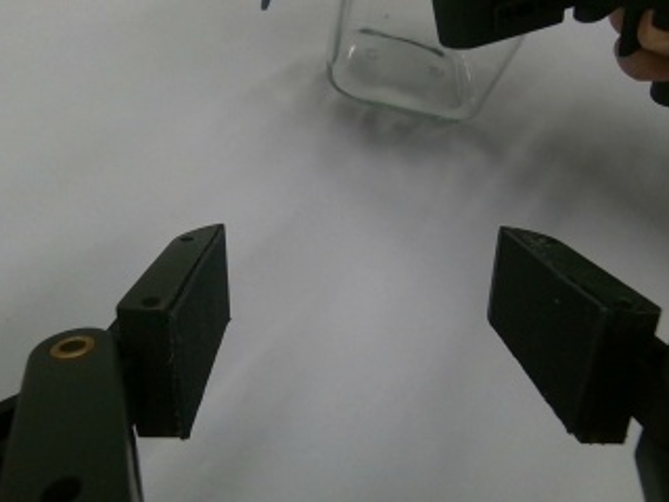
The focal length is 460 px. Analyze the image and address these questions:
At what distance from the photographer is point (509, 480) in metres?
0.167

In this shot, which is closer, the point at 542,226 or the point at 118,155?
the point at 118,155

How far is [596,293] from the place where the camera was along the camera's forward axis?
0.077 meters

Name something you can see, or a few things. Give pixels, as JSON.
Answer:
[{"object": "clear glass container", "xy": [417, 65]}]

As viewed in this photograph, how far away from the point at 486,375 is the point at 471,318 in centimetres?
2.4

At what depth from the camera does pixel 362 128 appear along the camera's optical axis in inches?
9.09

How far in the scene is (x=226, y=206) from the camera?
0.189m

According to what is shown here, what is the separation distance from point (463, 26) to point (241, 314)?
0.128 meters

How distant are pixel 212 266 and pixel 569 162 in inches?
9.35

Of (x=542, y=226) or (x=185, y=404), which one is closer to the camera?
(x=185, y=404)

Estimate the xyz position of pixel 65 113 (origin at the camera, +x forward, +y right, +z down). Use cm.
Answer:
(18.8, -11.5, -5.9)

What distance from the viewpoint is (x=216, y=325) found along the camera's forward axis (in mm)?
96

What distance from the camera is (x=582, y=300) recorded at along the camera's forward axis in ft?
0.253

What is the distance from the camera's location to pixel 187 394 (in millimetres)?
76

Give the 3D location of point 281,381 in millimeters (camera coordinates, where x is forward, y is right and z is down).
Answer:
(161, -19, 47)

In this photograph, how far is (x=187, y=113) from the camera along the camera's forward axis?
20.6 centimetres

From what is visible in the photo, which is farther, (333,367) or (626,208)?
(626,208)
